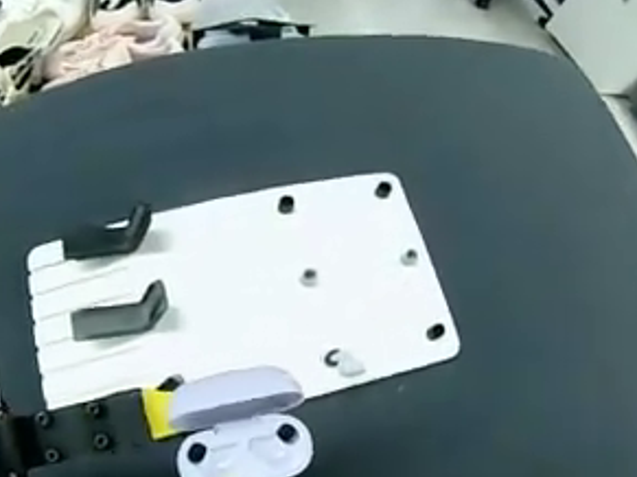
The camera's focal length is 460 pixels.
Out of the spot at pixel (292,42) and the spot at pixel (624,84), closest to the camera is the spot at pixel (292,42).
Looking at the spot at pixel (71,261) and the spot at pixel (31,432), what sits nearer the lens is the spot at pixel (31,432).
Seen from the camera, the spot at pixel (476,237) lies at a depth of 386 mm.
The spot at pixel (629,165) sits 496 mm from the camera.
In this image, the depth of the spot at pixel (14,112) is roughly 375 mm.
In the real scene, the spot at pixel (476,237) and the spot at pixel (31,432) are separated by 355 mm, point to point.
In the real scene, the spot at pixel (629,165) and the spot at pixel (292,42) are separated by 426 mm, point to point.
